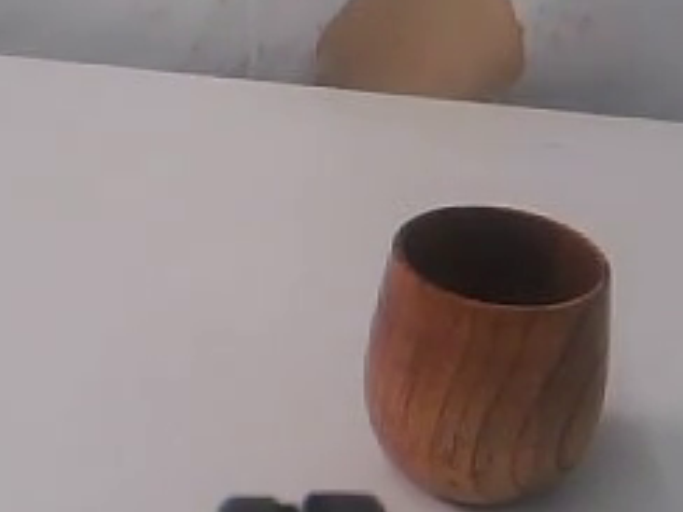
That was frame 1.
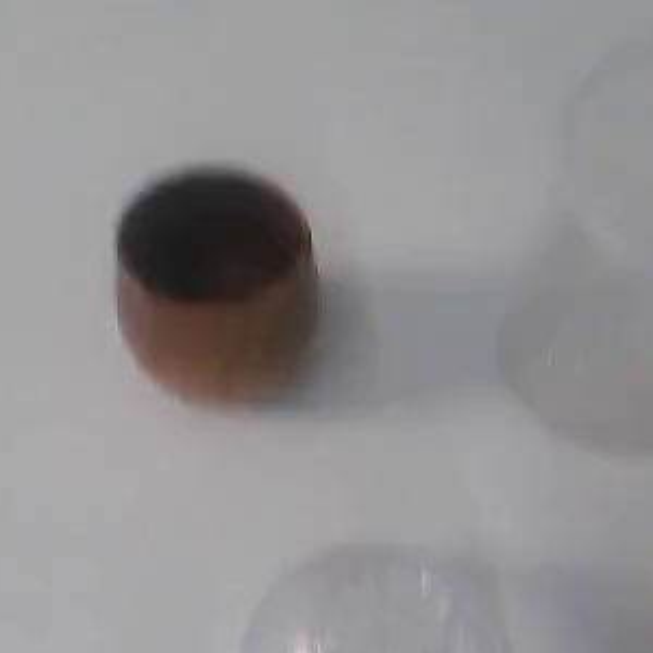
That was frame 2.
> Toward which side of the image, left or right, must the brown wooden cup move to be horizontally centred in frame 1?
Left
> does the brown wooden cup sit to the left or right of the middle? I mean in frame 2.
Left
